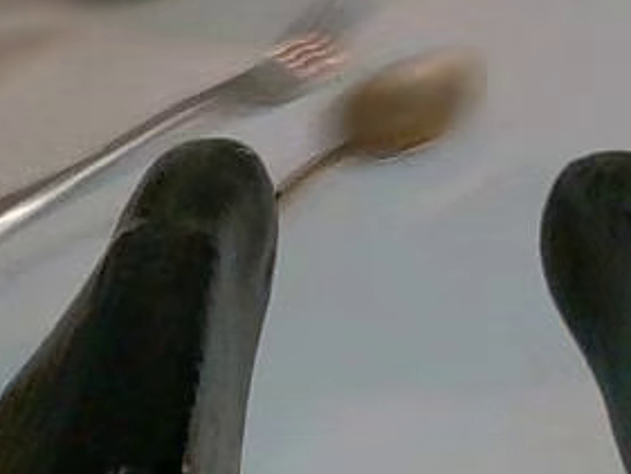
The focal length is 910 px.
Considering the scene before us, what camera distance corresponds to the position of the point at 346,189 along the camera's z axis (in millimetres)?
306

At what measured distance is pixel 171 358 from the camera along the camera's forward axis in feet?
0.210

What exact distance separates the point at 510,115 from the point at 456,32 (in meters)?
0.056

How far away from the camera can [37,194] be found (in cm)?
30.9

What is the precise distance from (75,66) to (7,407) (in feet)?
1.044

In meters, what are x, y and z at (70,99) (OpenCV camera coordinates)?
(-0.094, -0.053, 0.348)

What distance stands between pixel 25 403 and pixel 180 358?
0.037ft

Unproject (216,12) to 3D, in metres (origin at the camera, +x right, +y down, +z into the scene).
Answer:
(-0.043, -0.097, 0.387)

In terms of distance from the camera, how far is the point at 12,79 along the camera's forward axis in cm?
36.0

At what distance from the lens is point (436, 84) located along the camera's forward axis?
341mm

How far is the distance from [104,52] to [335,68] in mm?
97

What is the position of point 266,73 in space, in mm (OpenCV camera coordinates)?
(-19, -64, 353)

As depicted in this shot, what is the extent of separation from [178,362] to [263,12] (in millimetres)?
338

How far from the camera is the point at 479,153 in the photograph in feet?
1.034

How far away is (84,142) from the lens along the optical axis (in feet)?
1.077

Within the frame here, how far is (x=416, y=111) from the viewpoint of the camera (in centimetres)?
32.9

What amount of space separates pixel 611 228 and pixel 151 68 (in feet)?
0.980

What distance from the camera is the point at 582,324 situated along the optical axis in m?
0.094
